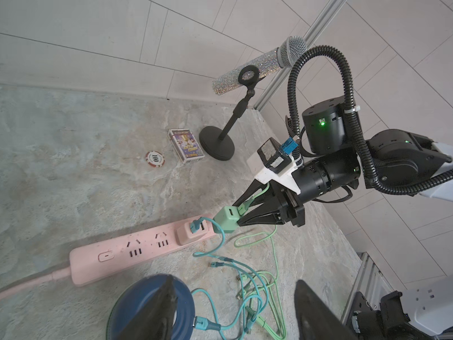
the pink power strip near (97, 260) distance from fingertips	0.248 m
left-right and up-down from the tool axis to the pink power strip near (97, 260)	0.184 m to the left, 0.117 m down
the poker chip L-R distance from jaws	0.178 m to the left
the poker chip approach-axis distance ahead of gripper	0.326 m
